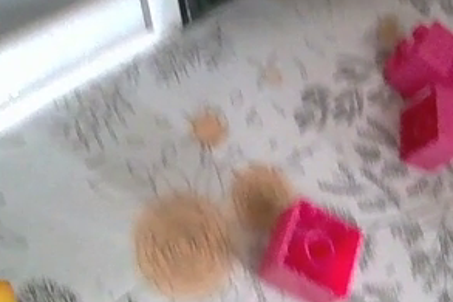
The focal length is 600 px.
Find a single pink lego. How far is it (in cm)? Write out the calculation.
Location: (311, 251)
Edge pixels: (270, 234), (355, 273)
Apparent span = √((355 − 270)² + (273 − 234)²) = 94 px
Actual span ≈ 3.6 cm
Depth = focal length × actual span / apparent span = 600 × 3.6 / 94 = 23.0 cm
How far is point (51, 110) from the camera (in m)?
0.242
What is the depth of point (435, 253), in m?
0.289
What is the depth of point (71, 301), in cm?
21.1
